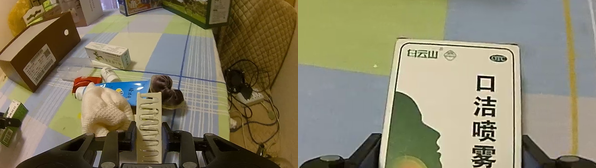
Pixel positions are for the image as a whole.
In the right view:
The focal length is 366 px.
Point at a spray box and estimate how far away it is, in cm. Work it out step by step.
Location: (454, 140)
Edges: (381, 145), (521, 148)
Span in the image = sqrt((521 - 381)**2 + (148 - 145)**2) = 140 px
True span ~ 5.3 cm
Distance = focal length * true span / span in the image = 366 * 5.3 / 140 = 13.9 cm
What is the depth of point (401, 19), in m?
0.20
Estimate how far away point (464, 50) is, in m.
0.15
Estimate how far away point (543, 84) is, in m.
0.18
